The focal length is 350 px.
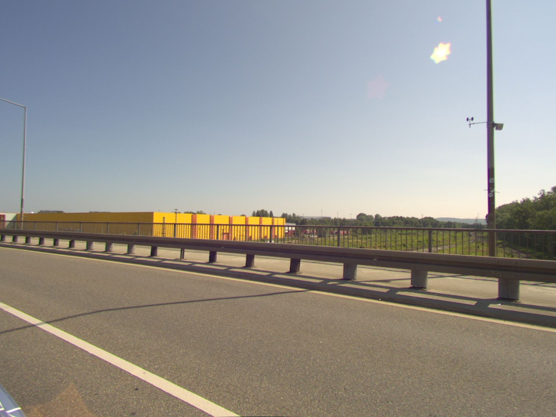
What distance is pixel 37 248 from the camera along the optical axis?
14775 mm

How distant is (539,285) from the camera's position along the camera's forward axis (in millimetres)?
5111

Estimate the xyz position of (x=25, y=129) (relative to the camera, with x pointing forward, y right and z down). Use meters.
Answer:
(22.32, -16.87, -5.14)

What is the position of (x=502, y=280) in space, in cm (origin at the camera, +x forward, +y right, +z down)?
(534, 332, 104)

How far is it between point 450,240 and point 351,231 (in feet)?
8.35

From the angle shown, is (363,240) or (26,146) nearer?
(363,240)

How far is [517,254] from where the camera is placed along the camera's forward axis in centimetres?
780

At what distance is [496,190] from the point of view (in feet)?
27.1

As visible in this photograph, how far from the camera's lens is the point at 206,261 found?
419 inches

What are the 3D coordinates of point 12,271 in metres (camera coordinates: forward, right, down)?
(9.01, -7.17, 1.67)

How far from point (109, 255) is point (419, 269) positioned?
34.5ft

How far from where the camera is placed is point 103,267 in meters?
9.98

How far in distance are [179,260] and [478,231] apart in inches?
318

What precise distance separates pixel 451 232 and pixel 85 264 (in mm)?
10302

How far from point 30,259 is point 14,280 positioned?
4866 millimetres

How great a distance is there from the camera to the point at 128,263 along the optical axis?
1043cm

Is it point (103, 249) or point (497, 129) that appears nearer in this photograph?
point (497, 129)

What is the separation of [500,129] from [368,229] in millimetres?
3804

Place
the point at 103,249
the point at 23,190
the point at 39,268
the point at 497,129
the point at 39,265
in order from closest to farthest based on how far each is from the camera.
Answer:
the point at 497,129, the point at 39,268, the point at 39,265, the point at 103,249, the point at 23,190

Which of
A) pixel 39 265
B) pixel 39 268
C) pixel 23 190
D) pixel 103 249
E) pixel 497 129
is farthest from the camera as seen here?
pixel 23 190

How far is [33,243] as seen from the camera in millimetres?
17472

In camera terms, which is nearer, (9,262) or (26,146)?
(9,262)

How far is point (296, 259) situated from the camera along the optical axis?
7526mm
